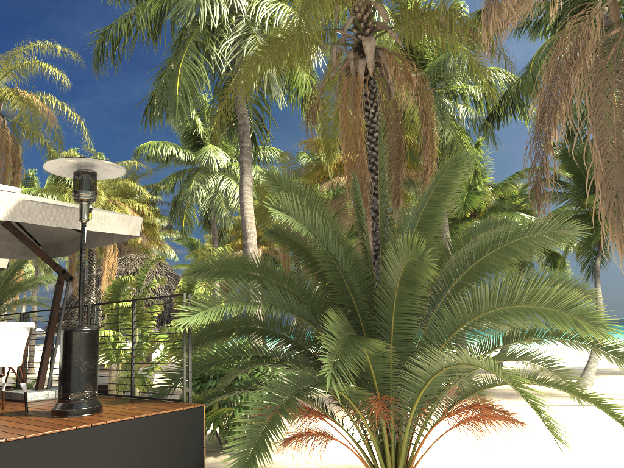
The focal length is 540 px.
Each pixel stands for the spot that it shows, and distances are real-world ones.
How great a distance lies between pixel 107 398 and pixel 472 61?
8.73m

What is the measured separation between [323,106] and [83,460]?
30.5ft

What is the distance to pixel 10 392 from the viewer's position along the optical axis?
18.9ft

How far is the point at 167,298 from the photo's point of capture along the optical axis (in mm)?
23102

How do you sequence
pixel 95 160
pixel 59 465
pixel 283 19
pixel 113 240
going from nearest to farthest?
pixel 59 465 < pixel 95 160 < pixel 113 240 < pixel 283 19

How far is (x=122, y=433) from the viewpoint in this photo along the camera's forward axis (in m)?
4.14

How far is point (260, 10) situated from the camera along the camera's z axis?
526 inches

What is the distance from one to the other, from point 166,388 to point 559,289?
15.2ft

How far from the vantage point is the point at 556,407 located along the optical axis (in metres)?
16.1

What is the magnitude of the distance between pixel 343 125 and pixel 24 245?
16.0 ft

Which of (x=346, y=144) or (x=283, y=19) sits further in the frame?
(x=283, y=19)

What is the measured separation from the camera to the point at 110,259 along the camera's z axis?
69.0 feet

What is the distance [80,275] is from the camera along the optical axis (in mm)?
4727

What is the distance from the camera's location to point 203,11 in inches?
469

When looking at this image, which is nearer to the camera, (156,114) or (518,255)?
(518,255)

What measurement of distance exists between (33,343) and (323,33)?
40.1 meters

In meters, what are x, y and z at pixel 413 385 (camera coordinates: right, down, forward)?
(1.05, 1.68, 5.60)

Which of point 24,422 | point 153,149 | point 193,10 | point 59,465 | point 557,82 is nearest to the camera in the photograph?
point 59,465

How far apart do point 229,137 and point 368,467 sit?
12.8m

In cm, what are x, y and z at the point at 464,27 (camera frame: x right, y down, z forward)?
(251, -322, 888)

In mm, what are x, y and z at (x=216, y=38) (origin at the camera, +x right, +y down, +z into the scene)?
(-2397, -4619, 13492)

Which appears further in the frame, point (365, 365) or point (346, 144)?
point (346, 144)

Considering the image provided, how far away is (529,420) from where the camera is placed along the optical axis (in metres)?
14.1
